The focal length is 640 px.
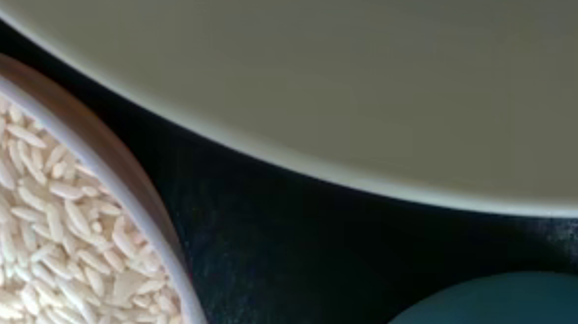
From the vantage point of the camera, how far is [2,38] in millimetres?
106

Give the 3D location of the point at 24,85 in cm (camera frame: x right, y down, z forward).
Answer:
(-4.1, -1.2, 9.5)

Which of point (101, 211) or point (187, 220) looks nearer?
point (101, 211)

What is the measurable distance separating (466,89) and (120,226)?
0.181ft

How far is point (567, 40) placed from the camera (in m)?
0.091

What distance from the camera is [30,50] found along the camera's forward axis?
10.7 centimetres

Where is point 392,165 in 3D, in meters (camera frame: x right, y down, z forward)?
(0.011, 0.000, 0.072)

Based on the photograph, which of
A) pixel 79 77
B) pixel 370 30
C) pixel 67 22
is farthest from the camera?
pixel 79 77

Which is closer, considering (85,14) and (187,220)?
(85,14)

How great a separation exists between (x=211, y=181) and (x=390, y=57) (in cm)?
4.8

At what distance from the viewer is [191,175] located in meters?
0.118

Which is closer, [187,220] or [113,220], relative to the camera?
[113,220]

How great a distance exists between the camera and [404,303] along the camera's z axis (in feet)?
0.434

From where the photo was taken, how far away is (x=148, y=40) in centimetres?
7.1

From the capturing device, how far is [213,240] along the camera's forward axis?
12.3cm

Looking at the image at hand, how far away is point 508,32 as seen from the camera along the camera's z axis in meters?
0.092

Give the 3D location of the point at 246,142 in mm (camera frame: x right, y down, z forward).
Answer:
(-5, -2, 67)

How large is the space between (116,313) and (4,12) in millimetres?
60

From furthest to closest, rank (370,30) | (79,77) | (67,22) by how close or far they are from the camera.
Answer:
1. (79,77)
2. (370,30)
3. (67,22)

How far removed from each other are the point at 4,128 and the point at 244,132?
46 mm

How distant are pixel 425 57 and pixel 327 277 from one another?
5.7 cm

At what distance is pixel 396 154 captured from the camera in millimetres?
73
